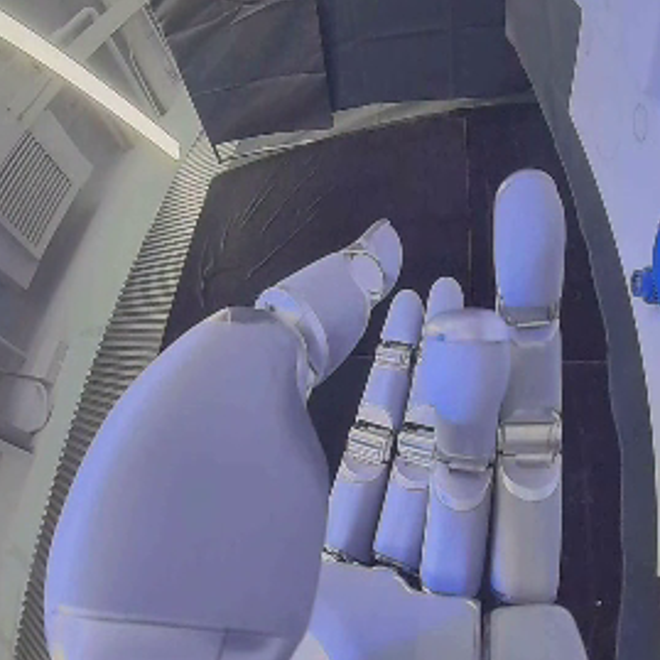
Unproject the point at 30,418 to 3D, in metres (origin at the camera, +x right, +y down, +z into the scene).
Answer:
(-1.554, 0.336, 1.277)

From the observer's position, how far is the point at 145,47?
2.38 meters

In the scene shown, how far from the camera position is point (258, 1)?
0.87m

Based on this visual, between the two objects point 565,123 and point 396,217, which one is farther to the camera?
point 396,217

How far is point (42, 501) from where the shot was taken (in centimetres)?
113.7

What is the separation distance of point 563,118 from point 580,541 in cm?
61.8

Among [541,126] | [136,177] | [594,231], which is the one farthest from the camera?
[136,177]

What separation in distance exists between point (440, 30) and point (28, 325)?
2201mm

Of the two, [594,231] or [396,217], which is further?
[396,217]

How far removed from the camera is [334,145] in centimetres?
117.5

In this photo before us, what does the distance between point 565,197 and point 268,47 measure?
0.98m

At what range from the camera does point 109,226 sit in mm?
1764

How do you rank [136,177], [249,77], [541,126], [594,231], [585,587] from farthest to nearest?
[136,177] > [249,77] > [541,126] > [585,587] > [594,231]

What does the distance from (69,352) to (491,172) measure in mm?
1972

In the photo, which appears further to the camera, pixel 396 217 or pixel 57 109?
pixel 57 109

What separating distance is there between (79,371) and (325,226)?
4.535 ft

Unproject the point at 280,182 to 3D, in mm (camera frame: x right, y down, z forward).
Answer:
(-182, -453, 1231)

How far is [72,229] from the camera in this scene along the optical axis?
1.67 m

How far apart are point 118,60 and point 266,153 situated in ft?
6.97

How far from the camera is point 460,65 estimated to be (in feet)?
2.93

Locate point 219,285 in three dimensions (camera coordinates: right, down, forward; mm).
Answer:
(-394, -131, 1159)

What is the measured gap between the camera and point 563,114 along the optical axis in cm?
33.1

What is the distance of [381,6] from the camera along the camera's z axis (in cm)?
82.6
